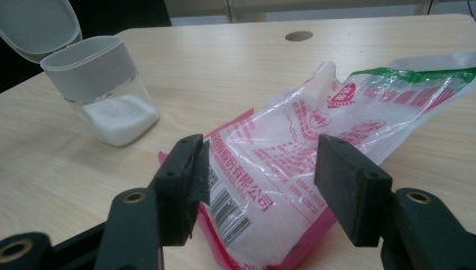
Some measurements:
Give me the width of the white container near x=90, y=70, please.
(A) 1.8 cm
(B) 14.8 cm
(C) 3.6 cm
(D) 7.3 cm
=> (D) 7.3 cm
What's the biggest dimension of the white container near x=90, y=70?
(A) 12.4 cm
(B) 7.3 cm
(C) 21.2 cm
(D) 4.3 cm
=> (A) 12.4 cm
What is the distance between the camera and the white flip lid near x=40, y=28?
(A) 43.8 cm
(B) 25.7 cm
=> (B) 25.7 cm
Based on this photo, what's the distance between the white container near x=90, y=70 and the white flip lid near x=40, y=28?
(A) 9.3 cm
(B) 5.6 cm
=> (A) 9.3 cm
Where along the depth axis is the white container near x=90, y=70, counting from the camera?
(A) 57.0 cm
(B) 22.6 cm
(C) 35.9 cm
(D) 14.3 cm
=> (B) 22.6 cm
